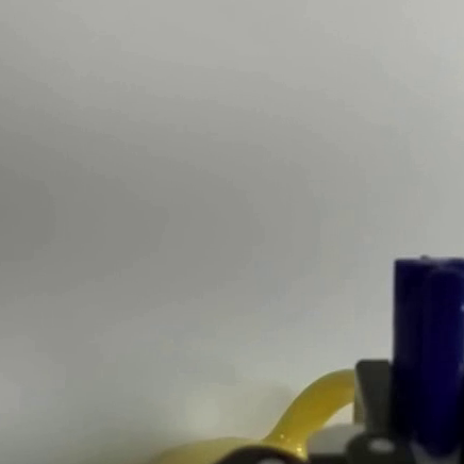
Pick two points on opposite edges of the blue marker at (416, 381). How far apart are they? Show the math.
True size: about 1.4 cm
Endpoints: (392, 381), (462, 383)
Size in pixels = sqrt((462 - 392)^2 + (383 - 381)^2) = 70 px
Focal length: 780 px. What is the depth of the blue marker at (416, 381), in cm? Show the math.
Depth = focal length * true size / size in pixels = 780 * 1.4 / 70 = 15.6 cm
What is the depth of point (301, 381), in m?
0.310
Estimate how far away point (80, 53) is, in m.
0.260
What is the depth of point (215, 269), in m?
0.289
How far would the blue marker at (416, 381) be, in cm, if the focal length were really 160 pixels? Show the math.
Depth = focal length * true size / size in pixels = 160 * 1.4 / 70 = 3.2 cm
